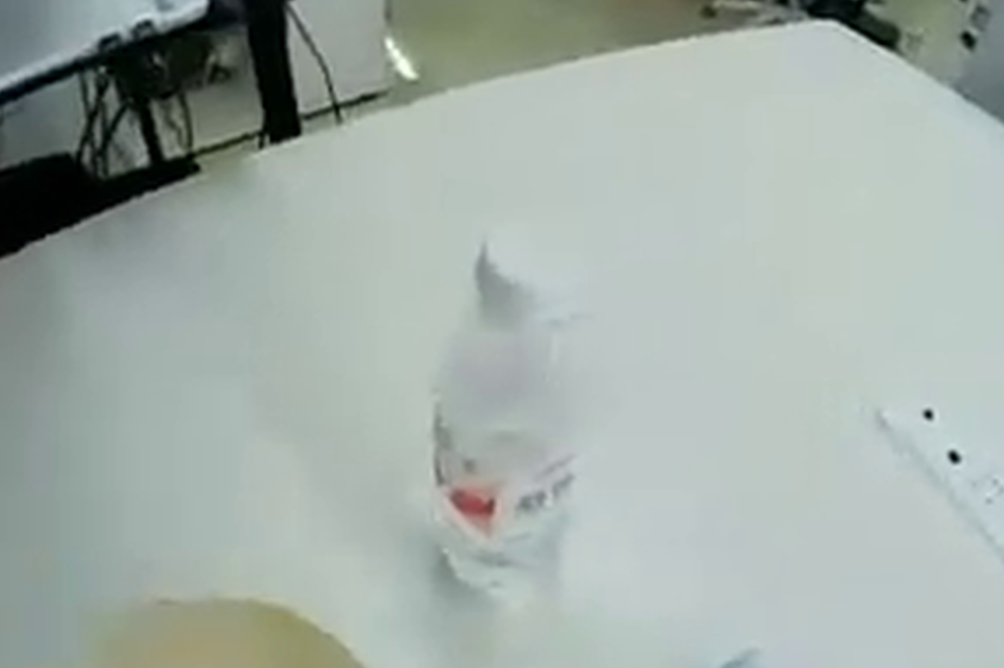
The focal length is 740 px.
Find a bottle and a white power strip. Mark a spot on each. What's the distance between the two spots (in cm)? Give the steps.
Bottle: at (505, 435), depth: about 23.9 cm
White power strip: at (963, 473), depth: about 34.8 cm
Offset in the image plane: about 30.6 cm
Depth offset = 34.8 - 23.9 = 10.9 cm
Straight-line distance = sqrt(offset in the image plane^2 + depth offset^2) = sqrt(30.6^2 + 10.9^2) = 32.5 cm
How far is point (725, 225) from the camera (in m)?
0.496
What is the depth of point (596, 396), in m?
0.401
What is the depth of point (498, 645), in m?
0.315
